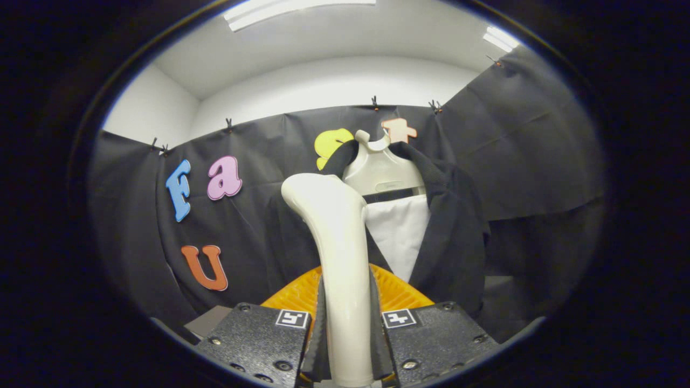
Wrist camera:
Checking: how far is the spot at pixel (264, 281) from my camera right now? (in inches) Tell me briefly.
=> The depth is 24.7 in.
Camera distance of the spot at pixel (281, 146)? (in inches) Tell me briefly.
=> Depth: 28.1 in.
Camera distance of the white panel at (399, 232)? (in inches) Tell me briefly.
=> About 8.8 in from the camera.
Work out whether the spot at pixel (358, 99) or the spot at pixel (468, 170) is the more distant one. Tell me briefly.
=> The spot at pixel (358, 99) sits farther back.
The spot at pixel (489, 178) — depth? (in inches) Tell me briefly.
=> 22.9 in.
